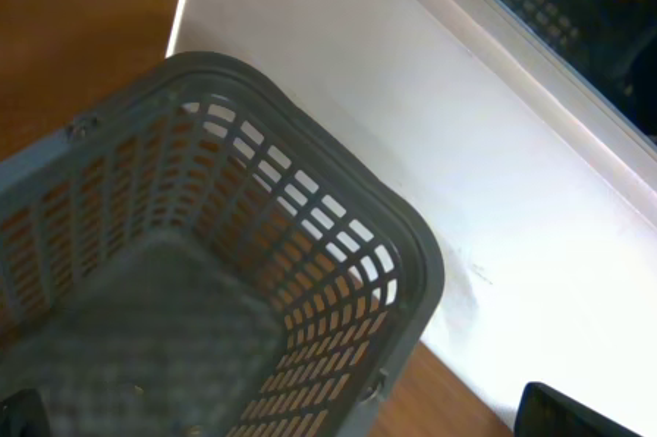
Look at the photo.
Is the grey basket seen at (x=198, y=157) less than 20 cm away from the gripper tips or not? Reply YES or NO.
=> NO.
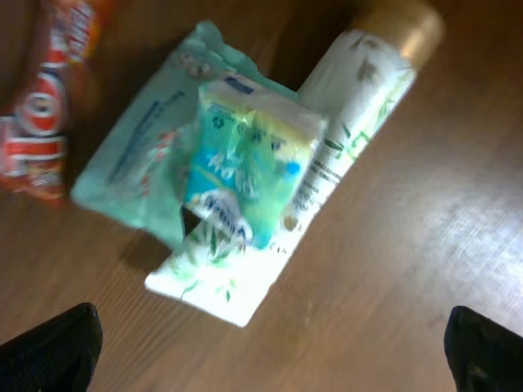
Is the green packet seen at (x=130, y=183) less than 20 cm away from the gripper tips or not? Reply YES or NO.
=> YES.
